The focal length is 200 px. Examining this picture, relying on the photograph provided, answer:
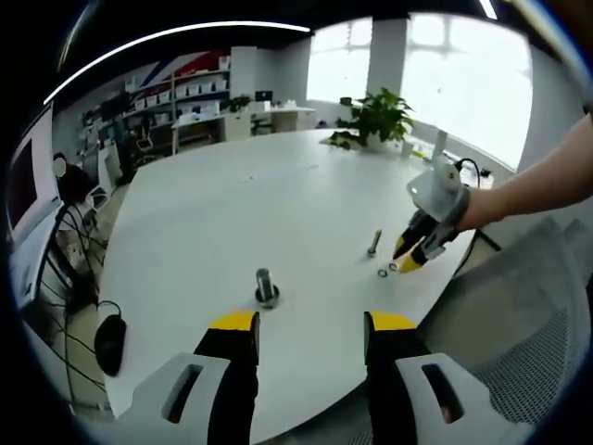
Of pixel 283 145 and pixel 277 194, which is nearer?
pixel 277 194

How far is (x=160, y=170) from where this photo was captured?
0.693 metres

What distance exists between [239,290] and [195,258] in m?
0.122

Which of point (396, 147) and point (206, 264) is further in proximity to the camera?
point (396, 147)

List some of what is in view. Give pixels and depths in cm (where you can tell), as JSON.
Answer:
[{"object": "black mouse", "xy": [109, 338]}, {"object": "table", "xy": [241, 204], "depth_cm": 48.3}, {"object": "potted plant", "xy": [375, 116], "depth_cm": 84.1}, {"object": "washers", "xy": [383, 273], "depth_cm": 33.3}]

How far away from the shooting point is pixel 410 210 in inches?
20.19

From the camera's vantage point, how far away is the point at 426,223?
11.34 inches

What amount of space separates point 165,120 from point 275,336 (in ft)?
18.832

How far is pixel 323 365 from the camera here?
0.675 ft

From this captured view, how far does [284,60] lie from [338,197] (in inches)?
219.69

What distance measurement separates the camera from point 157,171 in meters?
0.678

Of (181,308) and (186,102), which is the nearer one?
(181,308)

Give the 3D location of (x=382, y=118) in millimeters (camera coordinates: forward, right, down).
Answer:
(830, 369, -540)

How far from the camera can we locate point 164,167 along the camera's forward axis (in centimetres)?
71.5

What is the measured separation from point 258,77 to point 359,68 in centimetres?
311.2

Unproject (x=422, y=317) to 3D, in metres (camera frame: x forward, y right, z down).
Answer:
(0.258, 0.186, 0.150)

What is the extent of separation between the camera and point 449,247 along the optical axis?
1.303 feet

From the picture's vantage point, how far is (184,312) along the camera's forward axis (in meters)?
0.241
